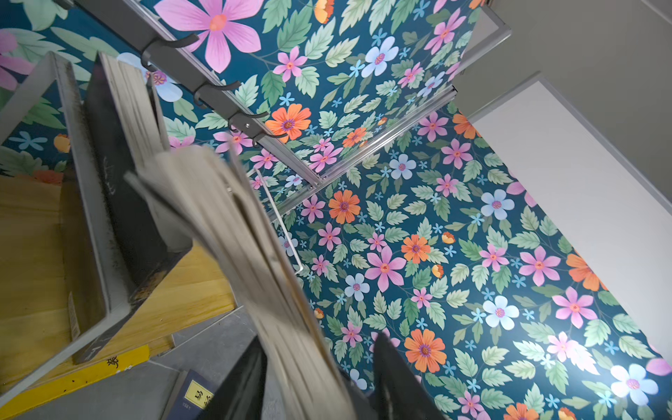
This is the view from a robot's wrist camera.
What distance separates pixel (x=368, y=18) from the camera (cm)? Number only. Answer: 41.2
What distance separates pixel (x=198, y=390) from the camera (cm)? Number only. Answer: 49.2
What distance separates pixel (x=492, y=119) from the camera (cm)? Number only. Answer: 80.2
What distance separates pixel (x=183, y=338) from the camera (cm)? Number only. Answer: 54.4
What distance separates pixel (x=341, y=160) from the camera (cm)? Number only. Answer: 85.8
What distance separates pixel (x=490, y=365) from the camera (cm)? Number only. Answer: 66.9
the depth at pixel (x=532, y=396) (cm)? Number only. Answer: 63.1
